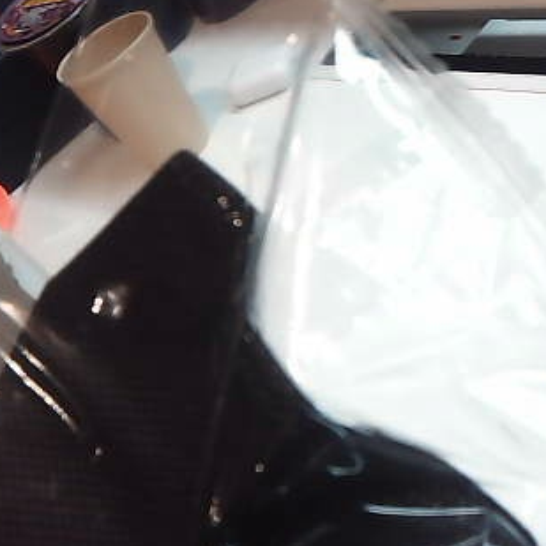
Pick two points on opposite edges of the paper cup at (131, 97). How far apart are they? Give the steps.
Real size ≈ 6.2 cm
Edges: (96, 115), (177, 75)
Size in the image = √((177 - 96)² + (115 - 75)²) = 90 px
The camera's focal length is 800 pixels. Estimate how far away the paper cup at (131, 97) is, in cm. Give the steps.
Distance = focal length × real size / size in the image = 800 × 6.2 / 90 = 55.1 cm
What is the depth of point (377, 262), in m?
0.427
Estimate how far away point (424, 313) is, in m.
0.389
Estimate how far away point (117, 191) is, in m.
0.608
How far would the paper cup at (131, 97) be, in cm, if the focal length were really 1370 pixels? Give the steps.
Distance = focal length × real size / size in the image = 1370 × 6.2 / 90 = 94.4 cm
